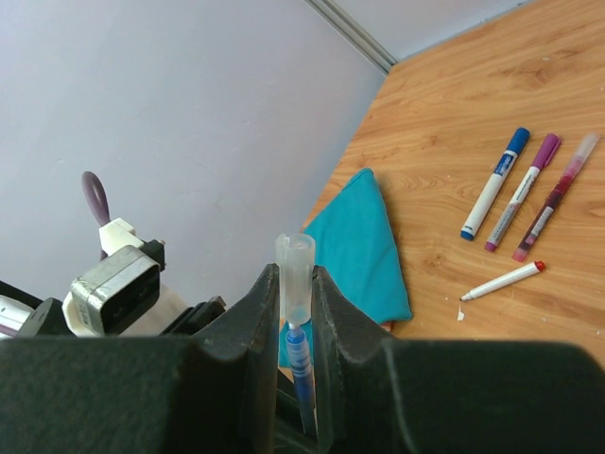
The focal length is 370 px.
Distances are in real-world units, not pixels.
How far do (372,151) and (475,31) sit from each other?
0.887 ft

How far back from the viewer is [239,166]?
811 mm

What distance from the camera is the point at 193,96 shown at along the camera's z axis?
0.76 metres

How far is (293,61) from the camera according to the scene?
82.9 cm

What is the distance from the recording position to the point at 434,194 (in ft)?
1.67

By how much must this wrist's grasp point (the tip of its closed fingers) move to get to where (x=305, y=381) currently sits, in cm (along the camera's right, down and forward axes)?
(0.9, 5.4, 2.4)

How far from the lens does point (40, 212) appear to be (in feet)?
2.23

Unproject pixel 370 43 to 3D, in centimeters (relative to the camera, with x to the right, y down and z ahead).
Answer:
(16.7, -43.0, 87.0)

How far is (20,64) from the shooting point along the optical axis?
2.113ft

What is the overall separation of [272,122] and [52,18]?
44.3 centimetres

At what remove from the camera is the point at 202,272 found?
31.77 inches

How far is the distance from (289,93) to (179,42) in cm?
25.1

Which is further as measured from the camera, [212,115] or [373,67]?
[373,67]

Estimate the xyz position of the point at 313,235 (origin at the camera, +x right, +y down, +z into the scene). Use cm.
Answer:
(2.4, 1.8, 65.9)

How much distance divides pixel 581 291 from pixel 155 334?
327 millimetres

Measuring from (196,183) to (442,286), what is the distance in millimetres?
551

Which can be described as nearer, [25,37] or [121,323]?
[121,323]

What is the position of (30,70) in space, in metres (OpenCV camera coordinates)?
(-0.481, -0.276, 0.650)

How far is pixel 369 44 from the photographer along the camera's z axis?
87.1cm

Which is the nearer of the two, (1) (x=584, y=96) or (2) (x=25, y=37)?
(1) (x=584, y=96)

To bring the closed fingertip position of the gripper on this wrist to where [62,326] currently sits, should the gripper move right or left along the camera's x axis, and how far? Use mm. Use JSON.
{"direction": "left", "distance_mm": 152}

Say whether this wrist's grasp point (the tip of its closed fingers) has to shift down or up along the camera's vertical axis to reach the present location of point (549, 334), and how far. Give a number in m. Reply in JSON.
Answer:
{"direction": "down", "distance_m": 0.071}

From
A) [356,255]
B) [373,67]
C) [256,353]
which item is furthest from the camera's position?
[373,67]

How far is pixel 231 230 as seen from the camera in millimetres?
820

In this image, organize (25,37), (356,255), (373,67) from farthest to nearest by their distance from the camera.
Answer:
(373,67)
(25,37)
(356,255)

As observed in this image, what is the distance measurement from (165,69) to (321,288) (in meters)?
0.75

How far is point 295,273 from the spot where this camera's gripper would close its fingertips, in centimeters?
0.8
